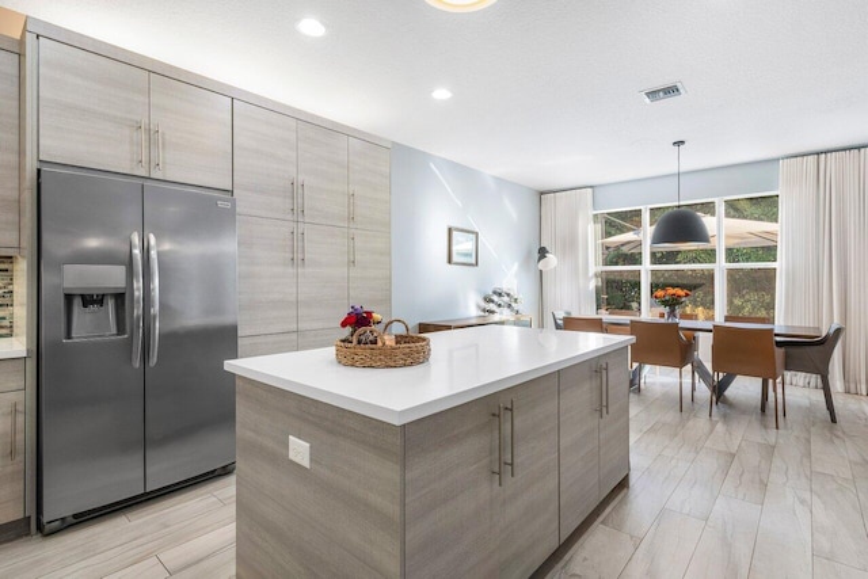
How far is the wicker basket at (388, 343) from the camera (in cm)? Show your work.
Endpoints: (334, 348), (430, 341)
Real size ≈ 34.9 cm
Size in pixels = √((430 - 334)² + (348 - 341)²) = 96 px
Focal length ≈ 440 px
Distance = focal length × real size / size in pixels = 440 × 34.9 / 96 = 160.0 cm
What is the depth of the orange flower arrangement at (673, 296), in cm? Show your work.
Endpoints: (651, 295), (690, 295)
Real size ≈ 38.0 cm
Size in pixels = 690 - 651 = 39 px
Distance = focal length × real size / size in pixels = 440 × 38.0 / 39 = 428.7 cm
